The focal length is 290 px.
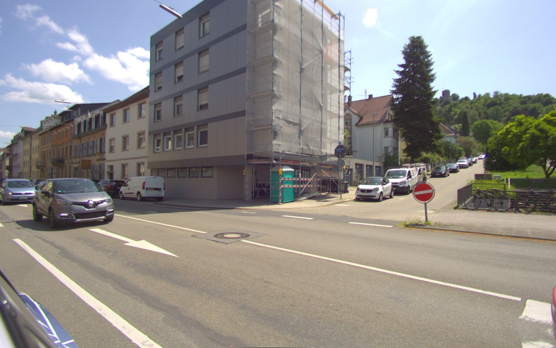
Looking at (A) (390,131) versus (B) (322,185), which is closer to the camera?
(B) (322,185)

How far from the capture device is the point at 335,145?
22.3m

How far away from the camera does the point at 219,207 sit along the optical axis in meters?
15.4

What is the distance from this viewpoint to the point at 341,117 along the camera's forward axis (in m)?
23.1

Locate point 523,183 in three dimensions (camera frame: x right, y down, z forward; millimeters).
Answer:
(21240, 839, 24615)

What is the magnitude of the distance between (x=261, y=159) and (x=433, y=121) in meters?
36.8

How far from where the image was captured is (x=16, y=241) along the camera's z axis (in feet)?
23.3

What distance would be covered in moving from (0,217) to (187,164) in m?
11.9

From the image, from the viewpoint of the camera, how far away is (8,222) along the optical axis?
10340 millimetres

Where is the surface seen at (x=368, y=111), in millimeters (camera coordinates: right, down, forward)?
(16282, -10333, 49809)

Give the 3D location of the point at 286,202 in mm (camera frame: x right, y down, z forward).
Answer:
(782, 1793, 17905)

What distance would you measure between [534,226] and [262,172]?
15.6 m

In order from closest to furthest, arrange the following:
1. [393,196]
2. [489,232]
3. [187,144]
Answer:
[489,232], [393,196], [187,144]

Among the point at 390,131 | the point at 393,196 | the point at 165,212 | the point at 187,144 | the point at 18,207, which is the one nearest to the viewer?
the point at 165,212

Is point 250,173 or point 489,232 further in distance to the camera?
point 250,173

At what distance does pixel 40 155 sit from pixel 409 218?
7605 cm

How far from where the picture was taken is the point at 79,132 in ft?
144

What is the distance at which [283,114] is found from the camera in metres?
17.5

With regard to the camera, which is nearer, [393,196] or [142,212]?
[142,212]

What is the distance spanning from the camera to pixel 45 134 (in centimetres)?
5878

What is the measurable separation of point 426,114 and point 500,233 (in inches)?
1635

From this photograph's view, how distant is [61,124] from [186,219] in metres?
49.7

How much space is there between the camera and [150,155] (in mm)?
26727
